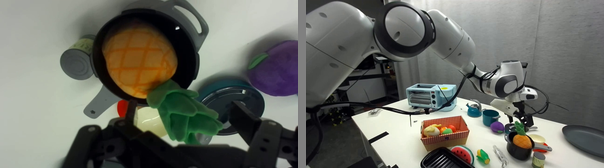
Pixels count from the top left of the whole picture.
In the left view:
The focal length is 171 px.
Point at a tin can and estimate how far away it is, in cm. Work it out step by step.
Location: (76, 63)
Opposite edges: (75, 79), (77, 40)
Span in pixels = sqrt((77 - 75)^2 + (79 - 40)^2) = 39 px
Real span ≈ 5.1 cm
Depth = focal length * real span / span in pixels = 171 * 5.1 / 39 = 22.4 cm
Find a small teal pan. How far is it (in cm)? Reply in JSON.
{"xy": [218, 87], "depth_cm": 26.6}
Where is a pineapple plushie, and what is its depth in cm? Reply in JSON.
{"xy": [139, 58], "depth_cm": 16.7}
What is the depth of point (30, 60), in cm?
28.1
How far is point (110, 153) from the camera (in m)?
0.114
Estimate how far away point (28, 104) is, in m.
0.334
